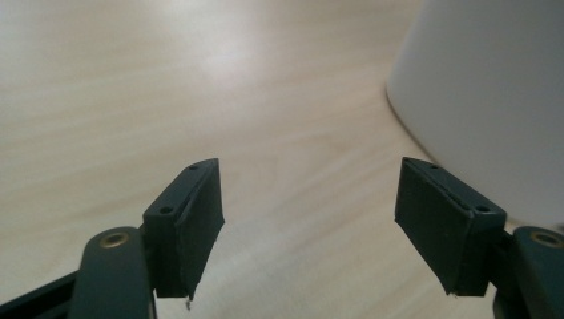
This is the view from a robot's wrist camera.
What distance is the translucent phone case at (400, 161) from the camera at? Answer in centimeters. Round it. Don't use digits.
No translucent phone case in this image.

Point to the table.
(165, 80)

